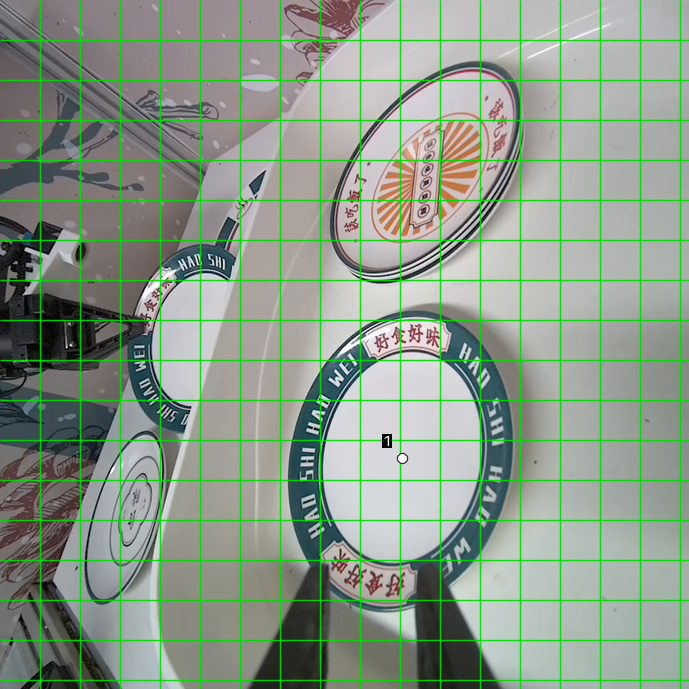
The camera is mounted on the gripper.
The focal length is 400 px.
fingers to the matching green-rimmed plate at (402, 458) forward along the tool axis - 14.7 centimetres
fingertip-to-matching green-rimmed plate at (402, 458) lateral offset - right by 2.3 centimetres
